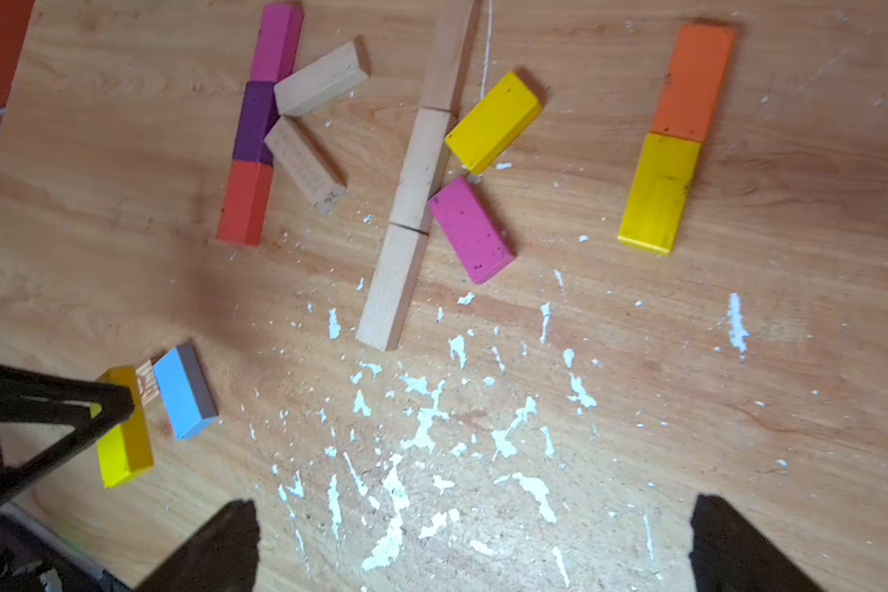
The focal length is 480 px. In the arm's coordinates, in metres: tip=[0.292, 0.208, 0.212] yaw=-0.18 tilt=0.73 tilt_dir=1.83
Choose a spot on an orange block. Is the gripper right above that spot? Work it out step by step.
Orange block: pixel (693, 79)
Where the gripper would land: (601, 409)
Offset right in the image ~ 0.060 m
Offset up in the image ~ 0.169 m
Image right, in the arm's axes = (cos(yaw), sin(yaw)) = (cos(-0.18), sin(-0.18)) = (0.984, -0.179)
Image up, in the arm's axes = (-sin(yaw), cos(yaw)) = (0.179, 0.984)
Move = offset right * image right + offset up * image up = 0.060 * (0.984, -0.179) + 0.169 * (0.179, 0.984) = (0.089, 0.156) m
New position = tip + move = (0.292, 0.208) + (0.089, 0.156) = (0.381, 0.364) m
Length of the move = sqrt(0.089**2 + 0.156**2) = 0.180 m
Lined up (within 0.02 m)? 0.180 >= 0.02, so no
